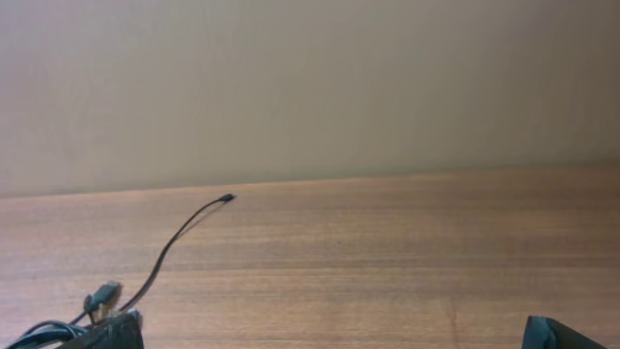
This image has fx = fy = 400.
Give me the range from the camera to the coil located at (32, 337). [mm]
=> 340 millimeters
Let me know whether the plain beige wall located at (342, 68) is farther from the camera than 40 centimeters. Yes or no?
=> yes
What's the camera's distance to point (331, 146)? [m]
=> 0.635 meters
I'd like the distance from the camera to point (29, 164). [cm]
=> 71.0 centimeters
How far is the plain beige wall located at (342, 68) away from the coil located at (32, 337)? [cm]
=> 46.8 centimeters
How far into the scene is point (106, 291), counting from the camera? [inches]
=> 16.8 inches
